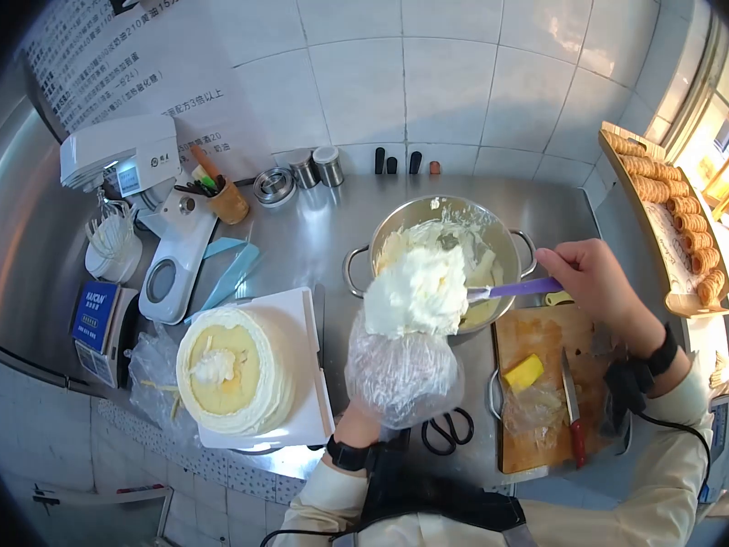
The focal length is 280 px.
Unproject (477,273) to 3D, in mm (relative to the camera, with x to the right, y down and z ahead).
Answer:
(226, 0, 528)

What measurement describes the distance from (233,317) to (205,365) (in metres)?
0.091

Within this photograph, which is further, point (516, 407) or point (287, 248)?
point (287, 248)

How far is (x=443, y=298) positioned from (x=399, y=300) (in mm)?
35

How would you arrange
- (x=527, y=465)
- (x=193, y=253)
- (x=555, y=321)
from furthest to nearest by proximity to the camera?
(x=193, y=253) → (x=555, y=321) → (x=527, y=465)

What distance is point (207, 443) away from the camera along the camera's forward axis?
1.268ft

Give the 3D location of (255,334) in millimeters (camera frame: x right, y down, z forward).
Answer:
(-158, 88, 379)

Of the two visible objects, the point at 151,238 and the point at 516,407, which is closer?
the point at 516,407

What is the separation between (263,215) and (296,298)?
491mm

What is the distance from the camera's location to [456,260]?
0.223 m

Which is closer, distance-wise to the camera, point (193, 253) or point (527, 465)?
point (527, 465)

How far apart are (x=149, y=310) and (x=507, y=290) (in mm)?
874

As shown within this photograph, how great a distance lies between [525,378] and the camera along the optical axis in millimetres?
460

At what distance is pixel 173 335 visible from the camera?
62.2cm

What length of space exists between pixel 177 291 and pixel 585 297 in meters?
0.853

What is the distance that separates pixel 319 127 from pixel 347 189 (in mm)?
211

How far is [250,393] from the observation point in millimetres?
351

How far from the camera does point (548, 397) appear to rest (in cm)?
43.2

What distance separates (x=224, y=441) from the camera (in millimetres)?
387

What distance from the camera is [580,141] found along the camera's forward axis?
53.7 centimetres

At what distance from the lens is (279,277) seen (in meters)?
1.053

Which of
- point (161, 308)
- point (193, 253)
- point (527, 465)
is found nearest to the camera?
point (527, 465)

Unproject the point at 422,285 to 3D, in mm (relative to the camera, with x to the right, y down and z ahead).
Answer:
(45, 9, 215)
